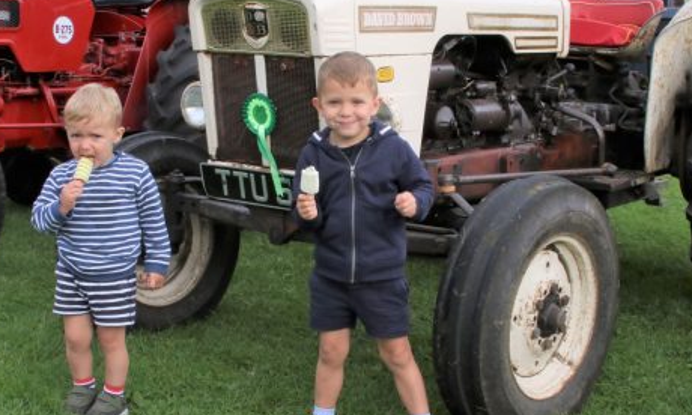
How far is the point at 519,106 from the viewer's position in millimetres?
4206

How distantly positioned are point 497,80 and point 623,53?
3.35 ft

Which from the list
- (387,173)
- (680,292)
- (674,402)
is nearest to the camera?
(387,173)

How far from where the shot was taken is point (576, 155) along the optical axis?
448 cm

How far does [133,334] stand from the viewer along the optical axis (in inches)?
163

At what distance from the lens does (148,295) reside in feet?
13.9

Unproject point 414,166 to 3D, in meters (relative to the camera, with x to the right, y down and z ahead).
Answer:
(0.20, -0.12, 3.00)

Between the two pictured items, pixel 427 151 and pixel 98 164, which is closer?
pixel 98 164

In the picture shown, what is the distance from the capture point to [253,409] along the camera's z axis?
3514 millimetres

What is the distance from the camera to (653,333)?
442 cm

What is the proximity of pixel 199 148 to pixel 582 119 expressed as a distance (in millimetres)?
1640

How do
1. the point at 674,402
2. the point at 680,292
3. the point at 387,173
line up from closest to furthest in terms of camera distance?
the point at 387,173 < the point at 674,402 < the point at 680,292

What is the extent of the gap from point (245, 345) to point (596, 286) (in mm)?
1424

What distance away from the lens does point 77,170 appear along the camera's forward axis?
3091mm

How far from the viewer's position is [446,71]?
381cm

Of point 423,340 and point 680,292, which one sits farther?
point 680,292

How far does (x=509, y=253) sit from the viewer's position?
3050 millimetres

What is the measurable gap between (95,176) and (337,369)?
96 centimetres

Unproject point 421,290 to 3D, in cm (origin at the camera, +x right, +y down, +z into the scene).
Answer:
(37, 40, 502)

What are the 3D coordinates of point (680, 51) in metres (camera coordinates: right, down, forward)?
(1.46, -0.68, 4.54)

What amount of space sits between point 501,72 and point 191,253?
147 cm

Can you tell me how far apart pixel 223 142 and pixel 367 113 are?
1.00m

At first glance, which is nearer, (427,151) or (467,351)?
(467,351)
